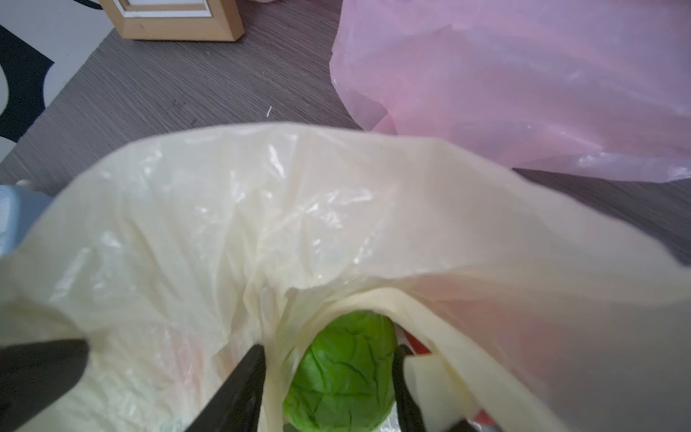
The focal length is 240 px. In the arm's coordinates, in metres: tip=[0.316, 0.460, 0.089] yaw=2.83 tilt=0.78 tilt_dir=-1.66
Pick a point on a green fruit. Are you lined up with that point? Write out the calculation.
Green fruit: at (339, 398)
Where the gripper would land, going straight down: (337, 355)
Offset right in the image: about 0.001 m
Offset up in the image: about -0.013 m
Image right, in the arm's axes = (cos(yaw), sin(yaw)) = (cos(2.83), sin(2.83)) = (-0.952, 0.307)
Image up, in the arm's axes = (-sin(yaw), cos(yaw)) = (-0.307, -0.952)
Move = offset right * image right + offset up * image up = 0.001 * (-0.952, 0.307) + (-0.013) * (-0.307, -0.952) = (0.003, 0.013) m
New position = tip + move = (0.316, 0.460) + (0.003, 0.013) = (0.319, 0.473) m
Distance to move = sqrt(0.003^2 + 0.013^2) = 0.013 m
Lined up (within 0.02 m)? 0.013 < 0.02, so yes
